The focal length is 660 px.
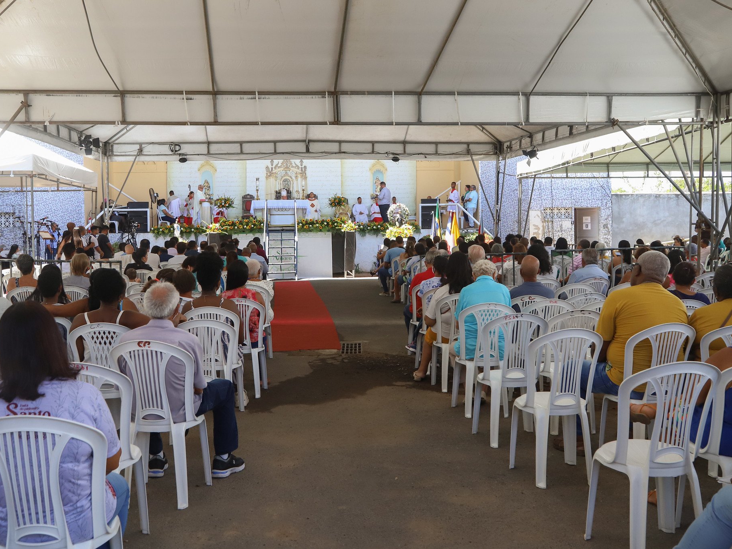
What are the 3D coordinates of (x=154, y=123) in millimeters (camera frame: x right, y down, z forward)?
(-3040, -2176, 9540)

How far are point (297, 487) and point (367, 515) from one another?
57 cm

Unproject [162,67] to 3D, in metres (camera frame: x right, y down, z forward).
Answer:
(-2.76, -2.81, 8.99)

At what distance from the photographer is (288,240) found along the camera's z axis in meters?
18.4

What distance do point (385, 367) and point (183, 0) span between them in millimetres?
4962

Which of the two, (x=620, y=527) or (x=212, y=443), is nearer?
(x=620, y=527)

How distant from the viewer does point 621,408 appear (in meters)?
2.87

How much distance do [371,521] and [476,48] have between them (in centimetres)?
738

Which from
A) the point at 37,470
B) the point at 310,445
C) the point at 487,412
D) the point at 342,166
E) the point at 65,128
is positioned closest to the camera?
the point at 37,470

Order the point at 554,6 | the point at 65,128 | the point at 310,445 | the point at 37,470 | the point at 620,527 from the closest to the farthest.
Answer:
1. the point at 37,470
2. the point at 620,527
3. the point at 310,445
4. the point at 554,6
5. the point at 65,128

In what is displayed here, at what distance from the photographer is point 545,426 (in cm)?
373

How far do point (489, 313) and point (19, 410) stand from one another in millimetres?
3537

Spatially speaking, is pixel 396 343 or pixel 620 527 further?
pixel 396 343

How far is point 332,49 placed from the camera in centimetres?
891

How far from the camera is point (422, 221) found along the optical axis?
2340 centimetres

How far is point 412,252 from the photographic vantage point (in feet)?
39.4

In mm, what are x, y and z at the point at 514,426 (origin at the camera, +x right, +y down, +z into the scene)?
(906, 930, 4042)

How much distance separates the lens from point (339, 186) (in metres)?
29.5

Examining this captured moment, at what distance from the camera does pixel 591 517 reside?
10.2 feet

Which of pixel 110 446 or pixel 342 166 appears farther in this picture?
pixel 342 166

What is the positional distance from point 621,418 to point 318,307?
9.30m

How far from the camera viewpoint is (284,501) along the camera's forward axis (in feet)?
11.9

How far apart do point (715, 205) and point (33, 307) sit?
10430 mm
